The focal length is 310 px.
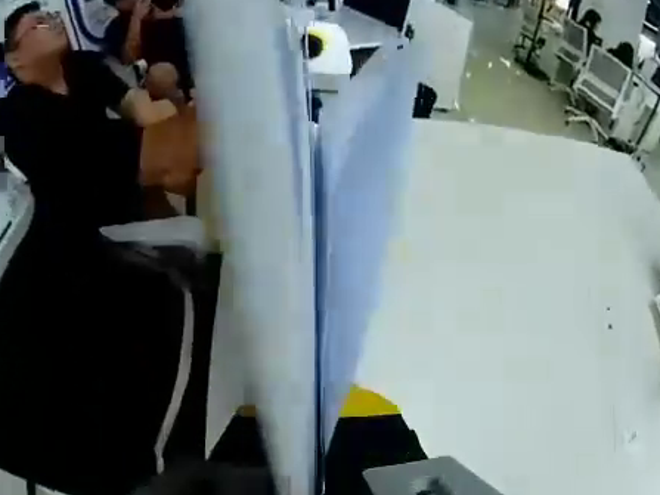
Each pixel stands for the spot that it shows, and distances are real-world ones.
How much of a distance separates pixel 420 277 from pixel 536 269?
8.01 inches

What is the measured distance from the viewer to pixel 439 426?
0.951ft

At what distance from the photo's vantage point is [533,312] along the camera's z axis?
369mm

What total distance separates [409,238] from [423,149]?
0.224m

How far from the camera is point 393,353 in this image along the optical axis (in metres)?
0.340

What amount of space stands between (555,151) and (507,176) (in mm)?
259

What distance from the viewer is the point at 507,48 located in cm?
358.3

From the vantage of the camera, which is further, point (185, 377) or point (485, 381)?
point (185, 377)

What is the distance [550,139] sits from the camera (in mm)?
640

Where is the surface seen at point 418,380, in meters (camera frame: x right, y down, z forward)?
(0.101, 0.150, 0.321)

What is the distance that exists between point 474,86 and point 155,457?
129.23 inches

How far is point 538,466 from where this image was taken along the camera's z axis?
0.808 ft

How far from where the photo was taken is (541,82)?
2851 mm

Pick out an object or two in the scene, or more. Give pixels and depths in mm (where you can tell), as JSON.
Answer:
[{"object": "papers", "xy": [285, 225]}, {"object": "table", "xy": [507, 299], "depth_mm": 381}]

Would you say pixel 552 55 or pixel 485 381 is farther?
pixel 552 55

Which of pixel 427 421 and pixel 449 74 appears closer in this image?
pixel 427 421

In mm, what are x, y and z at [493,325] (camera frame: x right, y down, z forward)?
(214, 102, 359)

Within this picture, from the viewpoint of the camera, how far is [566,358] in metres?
0.325
